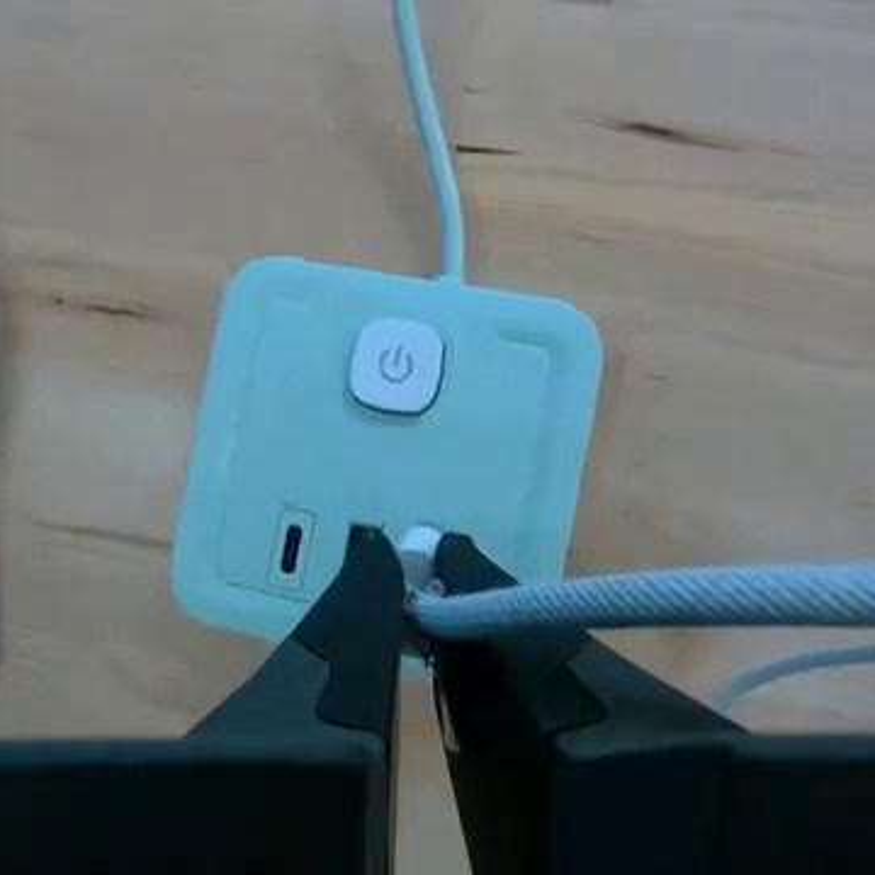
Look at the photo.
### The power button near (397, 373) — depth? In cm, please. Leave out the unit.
13.1

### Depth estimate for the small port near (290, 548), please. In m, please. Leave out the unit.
0.135

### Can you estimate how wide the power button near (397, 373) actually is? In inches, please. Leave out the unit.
0.6

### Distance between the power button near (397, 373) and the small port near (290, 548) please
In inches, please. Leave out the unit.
1.4

